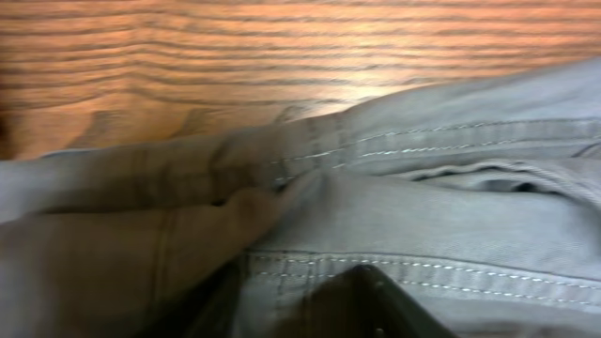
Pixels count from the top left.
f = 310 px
To get the tool pointing straight at the grey cloth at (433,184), which way do I go and by how much in m? No need to be exact. Format: JSON Positive means right and up.
=> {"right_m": 0.04, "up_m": 0.02}
